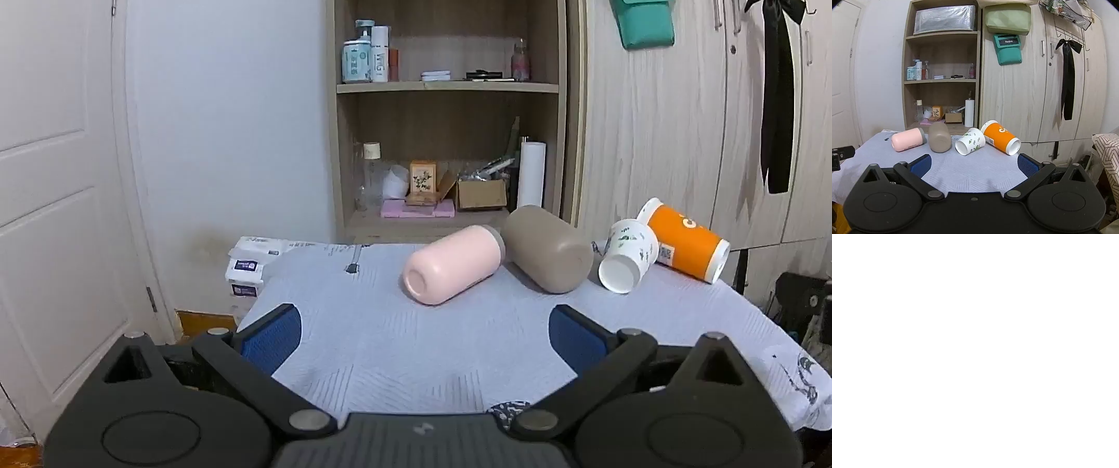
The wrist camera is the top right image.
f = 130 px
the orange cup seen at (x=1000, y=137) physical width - 7cm
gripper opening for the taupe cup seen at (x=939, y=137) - 7cm
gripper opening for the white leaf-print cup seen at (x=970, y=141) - 6cm
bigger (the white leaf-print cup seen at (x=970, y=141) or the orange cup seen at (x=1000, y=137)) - The orange cup
